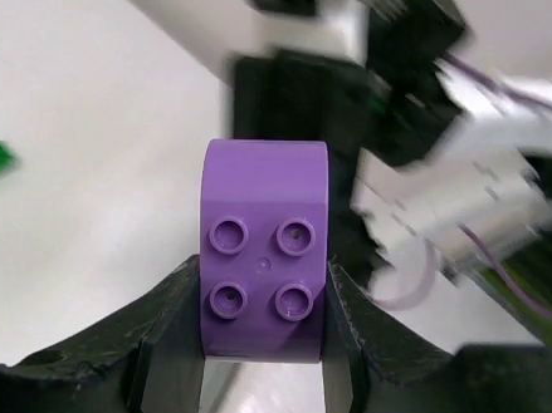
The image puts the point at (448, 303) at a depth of 35.8 inches.
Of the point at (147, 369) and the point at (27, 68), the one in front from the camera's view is the point at (147, 369).
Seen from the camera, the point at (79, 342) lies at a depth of 3.3 inches.
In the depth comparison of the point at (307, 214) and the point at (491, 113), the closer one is the point at (307, 214).
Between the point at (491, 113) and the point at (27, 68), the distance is 21.9 inches.
